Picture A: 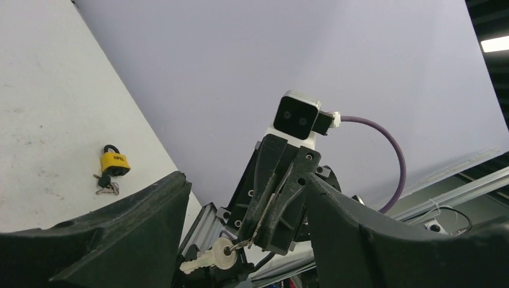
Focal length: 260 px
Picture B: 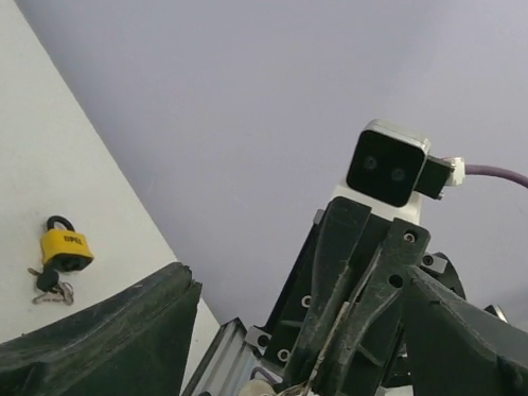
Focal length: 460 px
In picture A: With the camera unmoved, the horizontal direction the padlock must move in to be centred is right.
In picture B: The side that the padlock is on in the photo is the left.
